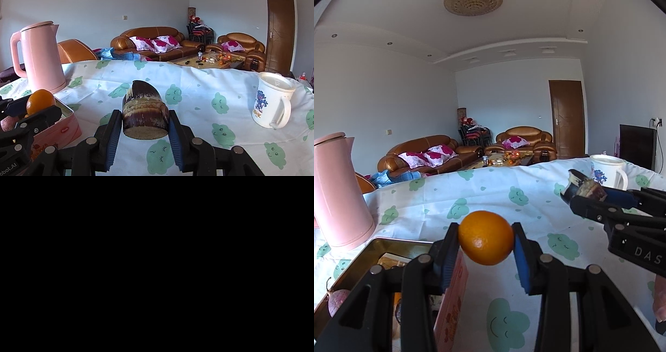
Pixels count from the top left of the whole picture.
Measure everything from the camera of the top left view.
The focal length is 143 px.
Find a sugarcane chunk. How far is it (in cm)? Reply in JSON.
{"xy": [145, 114], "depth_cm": 10.3}
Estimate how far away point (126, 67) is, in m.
0.434
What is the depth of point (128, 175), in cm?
15.6
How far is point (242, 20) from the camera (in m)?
2.977
